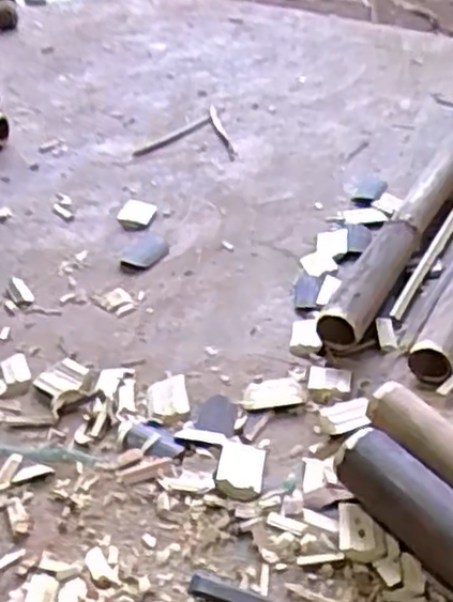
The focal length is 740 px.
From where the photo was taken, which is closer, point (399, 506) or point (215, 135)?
point (399, 506)

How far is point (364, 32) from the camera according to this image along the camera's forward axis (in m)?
1.560

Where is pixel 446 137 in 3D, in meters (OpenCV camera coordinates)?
(0.341, -0.254, 1.131)

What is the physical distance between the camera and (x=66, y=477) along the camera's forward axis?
2.236ft

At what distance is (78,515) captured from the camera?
2.146 ft

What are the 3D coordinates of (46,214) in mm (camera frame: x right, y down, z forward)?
(-254, -123, 1061)

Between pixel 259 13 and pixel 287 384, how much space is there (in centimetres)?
115.2

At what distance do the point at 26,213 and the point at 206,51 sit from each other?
59.5cm

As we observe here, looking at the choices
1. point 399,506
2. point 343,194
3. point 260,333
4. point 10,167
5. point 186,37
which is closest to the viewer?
point 399,506

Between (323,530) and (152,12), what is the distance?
4.465 feet

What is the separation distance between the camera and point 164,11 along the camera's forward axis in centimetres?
164.5

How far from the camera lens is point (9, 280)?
0.944 m

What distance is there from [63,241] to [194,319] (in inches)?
10.17

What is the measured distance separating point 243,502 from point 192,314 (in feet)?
0.917

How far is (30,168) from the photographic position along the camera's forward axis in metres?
1.183

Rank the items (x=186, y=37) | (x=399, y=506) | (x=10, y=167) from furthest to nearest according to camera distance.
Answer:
(x=186, y=37) → (x=10, y=167) → (x=399, y=506)

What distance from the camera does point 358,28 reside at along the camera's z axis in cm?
157.3

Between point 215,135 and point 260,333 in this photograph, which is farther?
point 215,135

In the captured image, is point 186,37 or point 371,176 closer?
point 371,176

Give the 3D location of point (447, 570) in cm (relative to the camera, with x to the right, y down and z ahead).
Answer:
(16.9, 20.7, 56.0)

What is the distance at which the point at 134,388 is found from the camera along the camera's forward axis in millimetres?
772

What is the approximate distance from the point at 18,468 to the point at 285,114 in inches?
31.88

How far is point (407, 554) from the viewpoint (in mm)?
586
